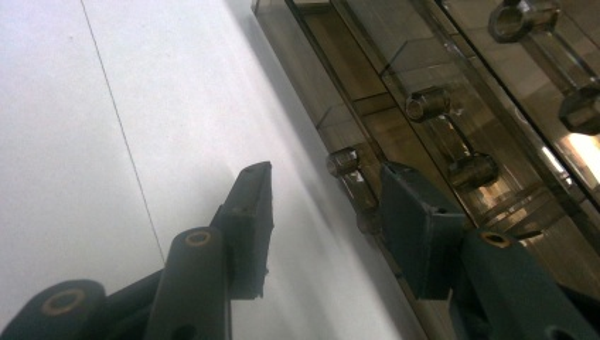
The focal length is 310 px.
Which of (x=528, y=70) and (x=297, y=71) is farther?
(x=297, y=71)

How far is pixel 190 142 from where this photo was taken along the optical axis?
4.94 inches

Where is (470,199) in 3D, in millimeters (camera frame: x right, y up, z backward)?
(52, -9, -94)

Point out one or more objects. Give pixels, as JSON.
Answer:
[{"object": "lowest handle", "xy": [344, 163]}]

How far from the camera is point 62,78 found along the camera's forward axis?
0.121 meters

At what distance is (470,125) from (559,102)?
25mm

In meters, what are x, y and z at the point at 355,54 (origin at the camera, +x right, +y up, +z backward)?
(0.023, 0.047, -0.125)

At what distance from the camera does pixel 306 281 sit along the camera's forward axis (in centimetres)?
11.7

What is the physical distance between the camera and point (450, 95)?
9.4 cm

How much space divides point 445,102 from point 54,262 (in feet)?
0.434

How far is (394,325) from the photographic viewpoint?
0.118 m

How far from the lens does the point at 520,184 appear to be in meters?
0.085

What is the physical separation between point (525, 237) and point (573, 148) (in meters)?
0.030

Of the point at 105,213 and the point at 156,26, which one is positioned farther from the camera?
the point at 156,26

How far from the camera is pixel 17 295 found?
0.091 m

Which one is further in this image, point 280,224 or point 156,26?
point 156,26

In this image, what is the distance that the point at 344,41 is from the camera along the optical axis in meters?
0.127

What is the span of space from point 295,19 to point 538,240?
12.1 centimetres
